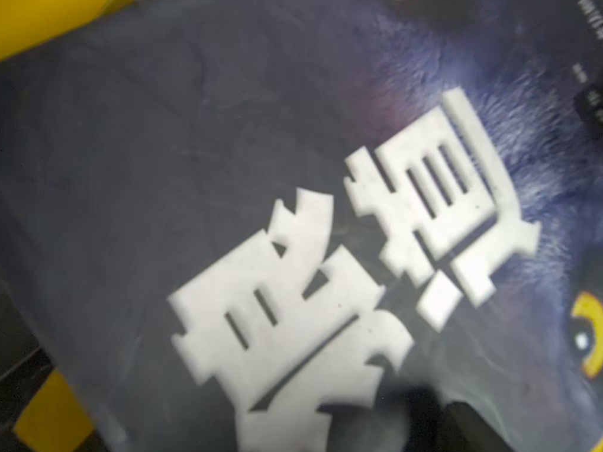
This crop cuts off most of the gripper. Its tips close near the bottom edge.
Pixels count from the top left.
Operator: How far ahead along the tool axis is the book at (305, 192) from the TCP, in mm?
Robot: 22 millimeters
Operator: What left/right and up/down correction puts the book at (305, 192) dead ahead of the jaws, in mm?
Robot: Right by 6 millimeters; up by 49 millimeters
